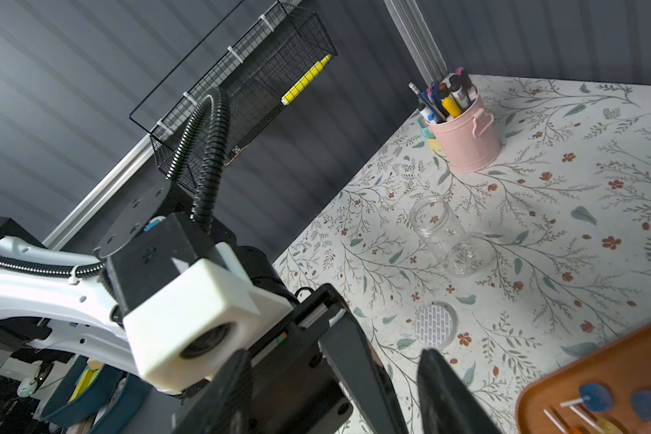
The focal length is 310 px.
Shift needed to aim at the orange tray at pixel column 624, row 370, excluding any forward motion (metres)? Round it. Right 0.27 m and down 0.18 m
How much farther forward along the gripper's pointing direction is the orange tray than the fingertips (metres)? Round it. 0.13 m
